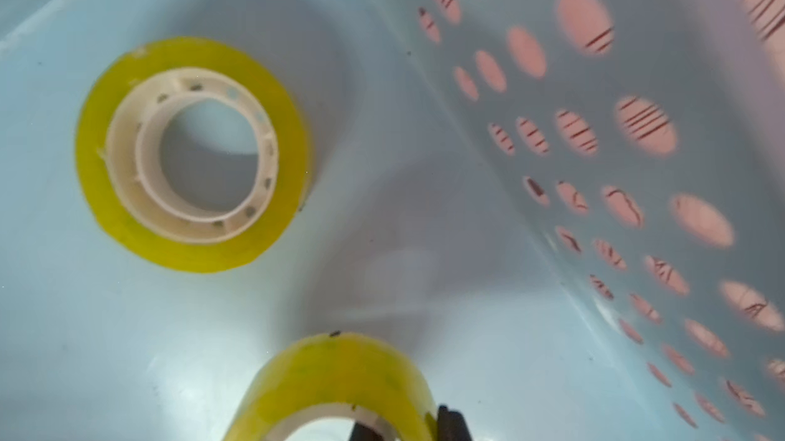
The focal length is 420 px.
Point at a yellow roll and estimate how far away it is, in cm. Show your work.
Position in the image: (178, 56)
Edge pixels: (123, 245), (259, 64)
Size in the image = √((259 − 123)² + (245 − 64)²) = 226 px
Physical size ≈ 4.9 cm
Depth = focal length × physical size / size in the image = 420 × 4.9 / 226 = 9.1 cm
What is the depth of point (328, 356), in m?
0.086
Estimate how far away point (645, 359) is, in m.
0.117
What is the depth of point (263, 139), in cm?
9.8
